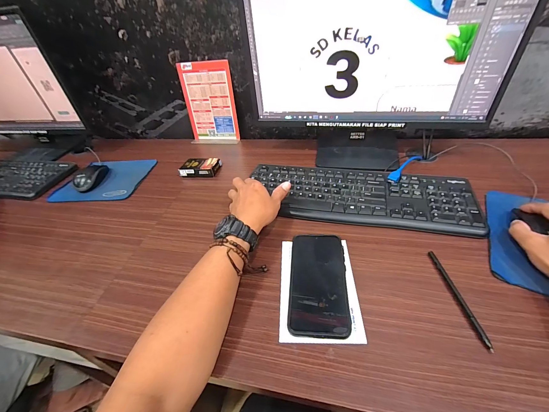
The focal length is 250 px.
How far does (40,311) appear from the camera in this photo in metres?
0.378

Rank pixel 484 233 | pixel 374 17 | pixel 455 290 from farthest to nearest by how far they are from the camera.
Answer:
pixel 374 17 → pixel 484 233 → pixel 455 290

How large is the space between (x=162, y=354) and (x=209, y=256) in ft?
0.397

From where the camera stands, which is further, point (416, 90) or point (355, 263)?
point (416, 90)

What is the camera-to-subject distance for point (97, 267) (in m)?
0.433

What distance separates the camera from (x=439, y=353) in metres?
0.291

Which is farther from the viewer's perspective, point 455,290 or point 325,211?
point 325,211

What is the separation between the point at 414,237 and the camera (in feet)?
1.364

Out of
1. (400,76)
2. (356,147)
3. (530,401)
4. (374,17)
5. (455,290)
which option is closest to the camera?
(530,401)

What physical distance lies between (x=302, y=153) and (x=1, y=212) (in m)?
0.743

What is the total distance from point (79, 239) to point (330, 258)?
48.4cm

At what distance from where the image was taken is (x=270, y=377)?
0.291 metres

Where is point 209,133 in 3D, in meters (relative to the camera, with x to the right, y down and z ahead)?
(-0.199, -0.223, 0.772)

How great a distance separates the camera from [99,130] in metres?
0.889

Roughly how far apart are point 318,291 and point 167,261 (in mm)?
262

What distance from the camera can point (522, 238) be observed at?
13.80 inches

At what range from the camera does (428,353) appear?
0.956ft

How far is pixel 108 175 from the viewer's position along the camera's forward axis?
649 millimetres

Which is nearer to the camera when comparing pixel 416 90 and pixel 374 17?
pixel 374 17

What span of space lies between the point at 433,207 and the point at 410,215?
0.047m

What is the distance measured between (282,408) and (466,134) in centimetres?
77.4

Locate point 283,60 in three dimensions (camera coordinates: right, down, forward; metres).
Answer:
(0.020, -0.307, 0.530)

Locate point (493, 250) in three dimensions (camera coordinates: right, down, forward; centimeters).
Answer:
(33.3, 6.8, 38.0)
